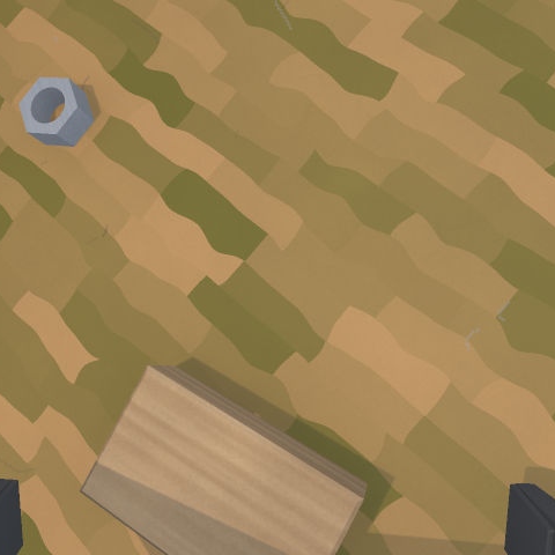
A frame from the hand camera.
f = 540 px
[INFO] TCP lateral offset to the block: 1.1 cm to the left
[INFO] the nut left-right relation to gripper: Left
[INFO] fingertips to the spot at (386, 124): 3.6 cm to the right, then 9.1 cm up, then 5.1 cm forward
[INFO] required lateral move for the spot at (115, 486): Left
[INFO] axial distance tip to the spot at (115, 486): 1.4 cm
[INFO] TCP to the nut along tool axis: 7.7 cm
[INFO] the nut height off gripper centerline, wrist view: 10.0 cm up
